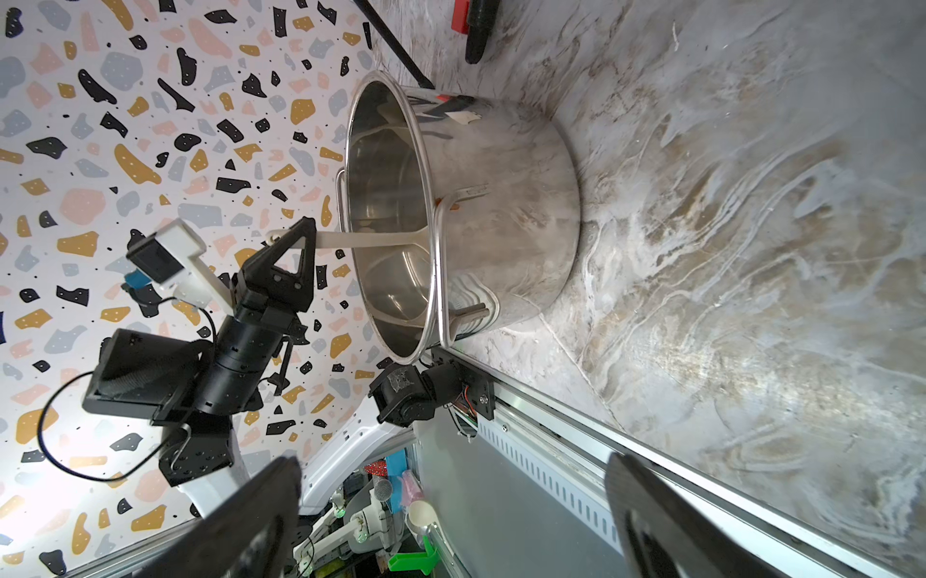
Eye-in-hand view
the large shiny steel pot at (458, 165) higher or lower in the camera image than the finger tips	Higher.
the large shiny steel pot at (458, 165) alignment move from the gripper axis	Left: 0.1 centimeters / up: 5.5 centimeters.
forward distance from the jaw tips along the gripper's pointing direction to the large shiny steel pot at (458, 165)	19.3 centimeters.
